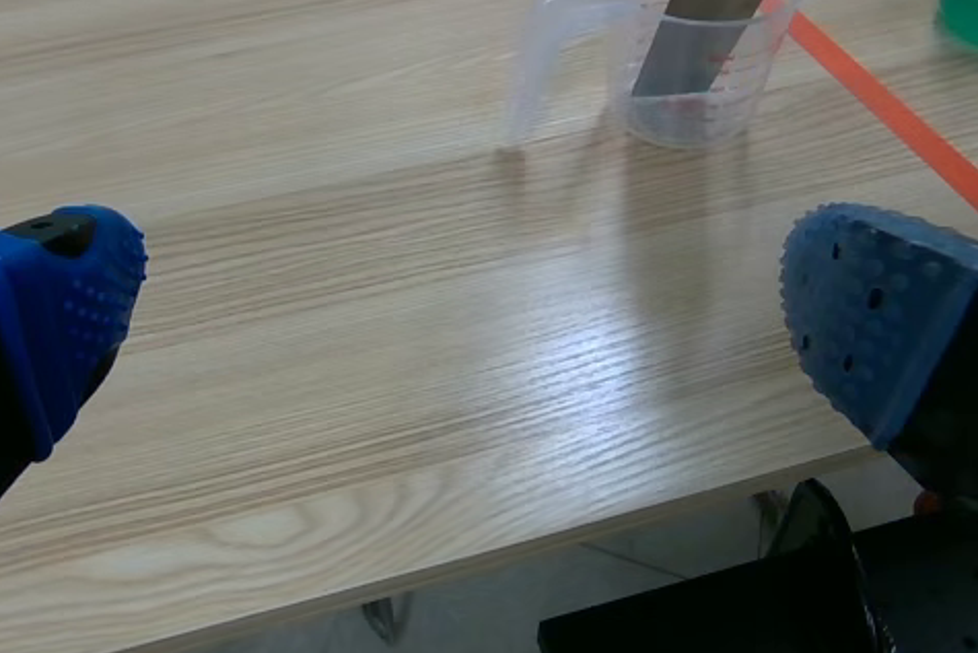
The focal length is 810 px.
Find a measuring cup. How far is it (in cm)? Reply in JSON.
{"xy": [684, 91], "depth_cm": 38.2}
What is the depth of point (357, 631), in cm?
95.0
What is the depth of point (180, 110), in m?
0.469
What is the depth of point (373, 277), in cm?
37.2
